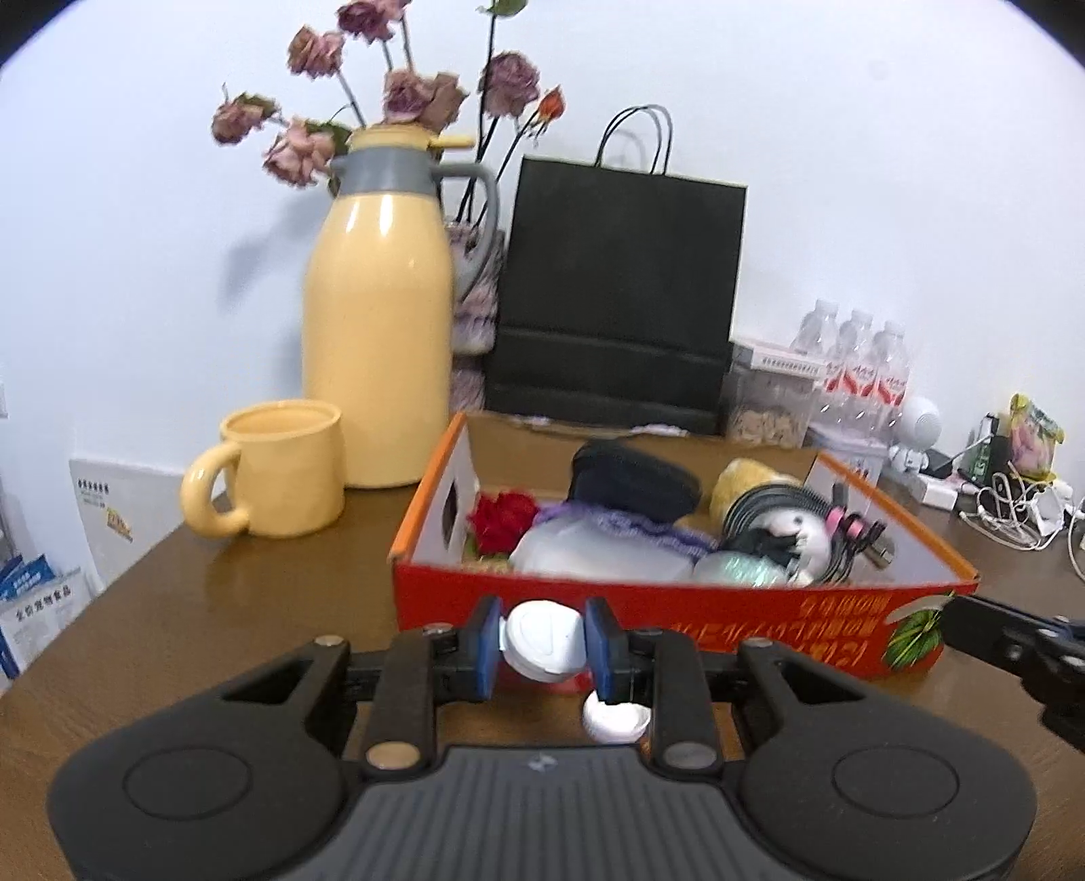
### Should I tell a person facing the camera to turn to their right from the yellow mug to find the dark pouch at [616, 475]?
no

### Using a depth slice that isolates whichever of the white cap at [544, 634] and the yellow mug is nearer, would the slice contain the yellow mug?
no

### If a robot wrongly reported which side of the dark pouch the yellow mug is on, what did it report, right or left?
right

